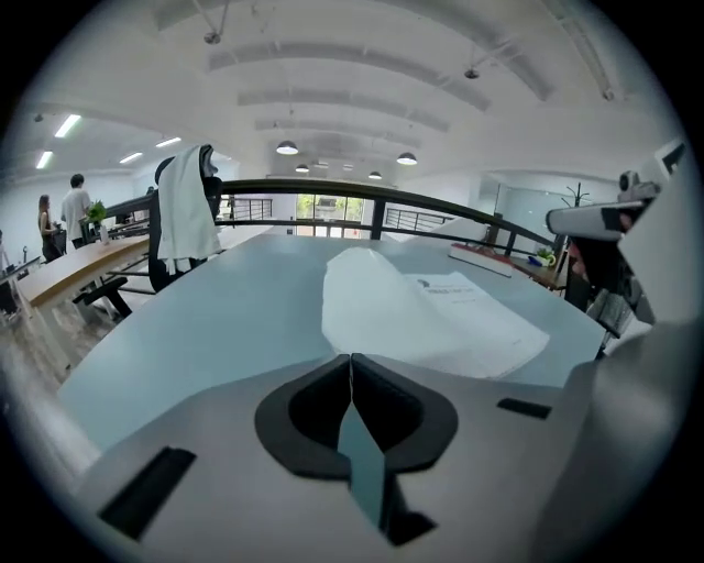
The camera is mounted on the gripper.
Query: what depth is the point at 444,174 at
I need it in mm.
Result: 4033 millimetres
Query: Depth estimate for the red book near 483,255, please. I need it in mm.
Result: 557 millimetres
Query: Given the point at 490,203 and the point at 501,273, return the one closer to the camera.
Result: the point at 501,273
